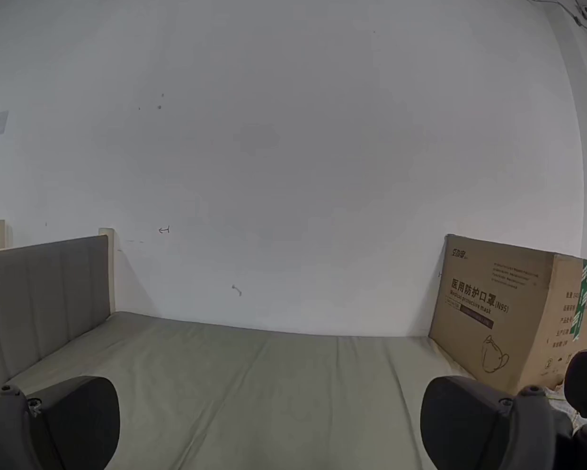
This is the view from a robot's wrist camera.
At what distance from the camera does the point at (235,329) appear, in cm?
105.5
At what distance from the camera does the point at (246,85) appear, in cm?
102.8
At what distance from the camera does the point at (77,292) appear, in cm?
75.1
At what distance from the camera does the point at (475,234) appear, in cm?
113.1
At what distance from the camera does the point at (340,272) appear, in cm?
110.4
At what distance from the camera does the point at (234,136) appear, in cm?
104.1
